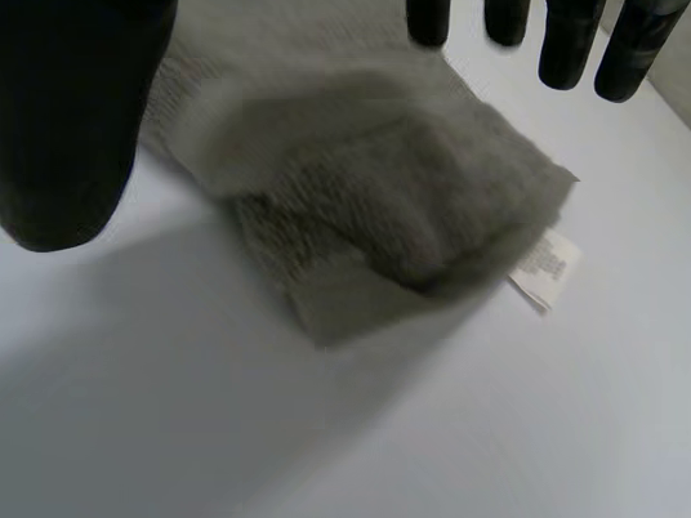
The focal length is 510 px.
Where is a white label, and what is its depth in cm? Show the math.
Position in the image: (548, 269)
Endpoints: (528, 253), (563, 284)
Size in the image = √((563 - 528)² + (284 - 253)²) = 47 px
Real size ≈ 3.0 cm
Depth = focal length · real size / size in the image = 510 · 3.0 / 47 = 32.6 cm
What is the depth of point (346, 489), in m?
0.20
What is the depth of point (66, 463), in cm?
16.0
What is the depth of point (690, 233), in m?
0.44
